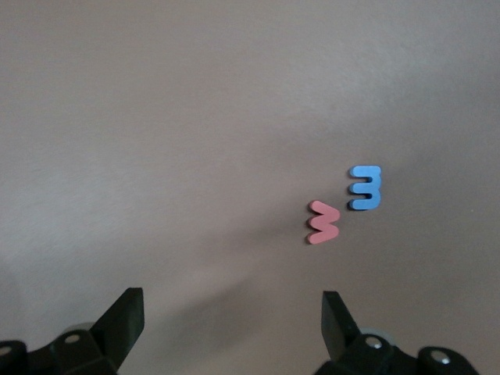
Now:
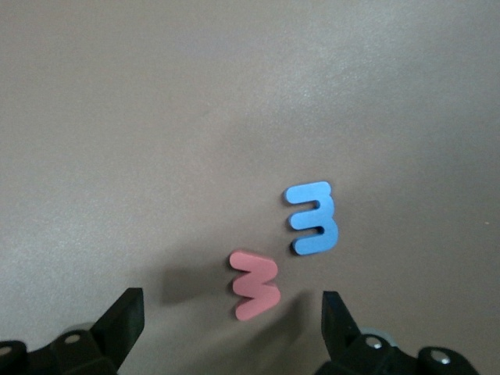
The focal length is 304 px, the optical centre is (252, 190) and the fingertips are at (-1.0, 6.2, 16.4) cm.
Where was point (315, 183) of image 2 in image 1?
[371, 166]
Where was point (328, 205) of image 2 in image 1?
[377, 181]
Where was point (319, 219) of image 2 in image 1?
[370, 189]
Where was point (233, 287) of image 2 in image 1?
[311, 222]
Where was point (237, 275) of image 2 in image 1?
[313, 215]
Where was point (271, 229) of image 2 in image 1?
[338, 191]
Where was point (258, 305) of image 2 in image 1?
[325, 235]
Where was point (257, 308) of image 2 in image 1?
[324, 237]
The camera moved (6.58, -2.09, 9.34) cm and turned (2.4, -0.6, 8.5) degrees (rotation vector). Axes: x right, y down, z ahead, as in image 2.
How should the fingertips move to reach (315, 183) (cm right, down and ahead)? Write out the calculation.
In image 1: (371, 166)
Lens distortion: small
Without the rotation = (371, 166) rotated by (-2.4, 0.6, -8.5) degrees = (370, 161)
Parallax in x = 370 - 315 = 55 px
Pixels from centre = 370 - 252 = 118 px
Depth = (focal length · move right - pixels from centre · move ahead) / parallax = (304 · 6.58 - 118 · 9.34) / 55 = (2000.32 - 1102.12) / 55 = 898.2 / 55 = 16.3 cm
Right of the camera = (x - centre x) · depth / focal length = (315 - 252) · 16.3 / 304 = 3.4 cm
Down from the camera = (y - centre y) · depth / focal length = (183 - 190) · 16.3 / 304 = -0.4 cm
From the fingertips = (right, down, depth) - fingertips = (3.4, -0.4, 16.3) - (-1.0, 6.2, 16.4) = (4.4, -6.6, -0.1) cm
Between the fingers? no
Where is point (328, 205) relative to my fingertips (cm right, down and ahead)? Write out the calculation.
In image 1: (377, 181)
Lens distortion: small
Without the rotation = (377, 181) rotated by (-2.4, 0.6, -8.5) degrees = (379, 175)
Parallax in x = 379 - 328 = 51 px
Pixels from centre = 379 - 252 = 127 px
Depth = (focal length · move right - pixels from centre · move ahead) / parallax = (304 · 6.58 - 127 · 9.34) / 51 = (2000.32 - 1186.18) / 51 = 814.14 / 51 = 16.0 cm
Right of the camera = (x - centre x) · depth / focal length = (328 - 252) · 16.0 / 304 = 4.0 cm
Down from the camera = (y - centre y) · depth / focal length = (205 - 190) · 16.0 / 304 = 0.8 cm
From the fingertips = (right, down, depth) - fingertips = (4.0, 0.8, 16.0) - (-1.0, 6.2, 16.4) = (5.0, -5.4, -0.4) cm
Between the fingers? no
